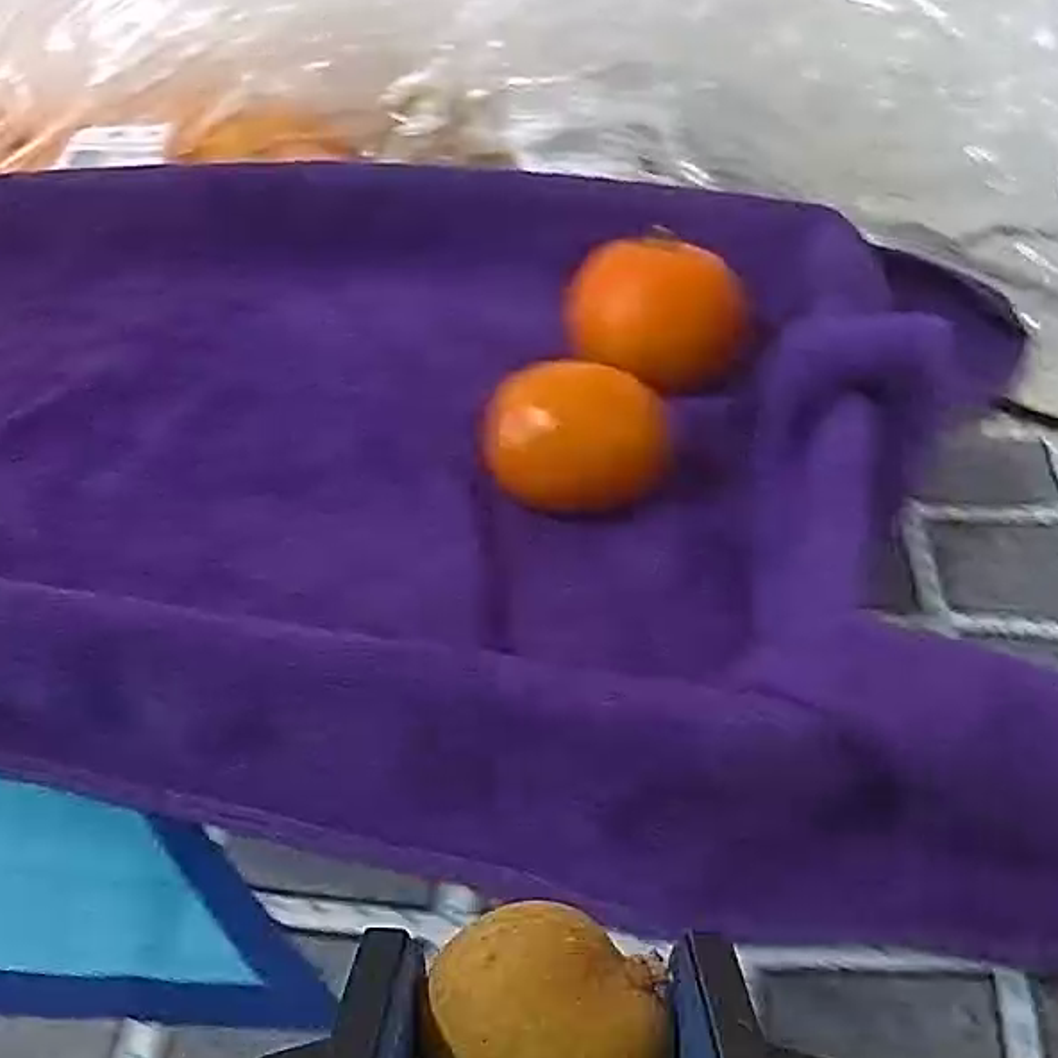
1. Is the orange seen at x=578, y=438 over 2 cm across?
yes
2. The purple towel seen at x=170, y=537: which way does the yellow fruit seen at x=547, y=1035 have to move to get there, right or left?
left
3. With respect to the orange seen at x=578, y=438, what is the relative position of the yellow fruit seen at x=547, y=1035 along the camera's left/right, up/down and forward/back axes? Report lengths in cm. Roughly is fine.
1 cm left; 8 cm down; 11 cm back
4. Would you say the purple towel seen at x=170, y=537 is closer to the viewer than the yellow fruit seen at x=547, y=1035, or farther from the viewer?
farther
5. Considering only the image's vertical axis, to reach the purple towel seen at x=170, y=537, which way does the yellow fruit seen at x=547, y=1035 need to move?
up
